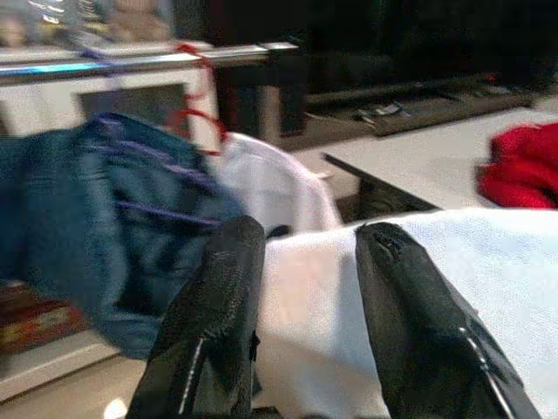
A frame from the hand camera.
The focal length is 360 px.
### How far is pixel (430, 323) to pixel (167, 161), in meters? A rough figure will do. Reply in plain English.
A straight line from pixel (430, 323) to pixel (167, 161) would be 0.40 meters long.

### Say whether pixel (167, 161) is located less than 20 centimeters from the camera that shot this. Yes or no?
no

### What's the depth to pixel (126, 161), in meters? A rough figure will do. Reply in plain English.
Seen from the camera, pixel (126, 161) lies at a depth of 0.41 meters.

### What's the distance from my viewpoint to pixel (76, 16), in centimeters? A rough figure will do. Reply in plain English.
The camera sees pixel (76, 16) at a depth of 91 centimeters.

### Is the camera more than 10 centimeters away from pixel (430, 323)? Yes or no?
no

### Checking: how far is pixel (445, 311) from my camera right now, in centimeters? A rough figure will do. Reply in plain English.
Pixel (445, 311) appears at a camera distance of 6 centimeters.

